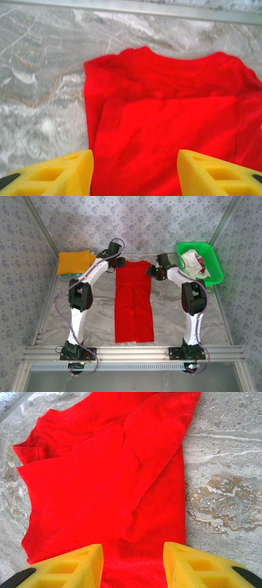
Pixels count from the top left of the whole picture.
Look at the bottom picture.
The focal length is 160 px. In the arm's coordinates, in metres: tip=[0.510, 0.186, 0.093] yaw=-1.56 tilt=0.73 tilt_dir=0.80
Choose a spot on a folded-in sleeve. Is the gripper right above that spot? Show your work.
Folded-in sleeve: at (102, 486)
Where the gripper would land: (169, 531)
Gap right in the picture ~ -0.077 m
Gap up in the picture ~ 0.045 m
Picture right, in the arm's axes = (cos(yaw), sin(yaw)) = (cos(-1.56), sin(-1.56)) = (0.011, -1.000)
Picture up, in the arm's axes = (-sin(yaw), cos(yaw)) = (1.000, 0.011)
Move = gap right * picture right + gap up * picture up = -0.077 * (0.011, -1.000) + 0.045 * (1.000, 0.011) = (0.044, 0.077) m
Goal = tip + move = (0.510, 0.186) + (0.044, 0.077) = (0.554, 0.263) m
Distance to move = sqrt(0.044**2 + 0.077**2) = 0.089 m
Lined up (within 0.02 m)? 0.089 >= 0.02, so no
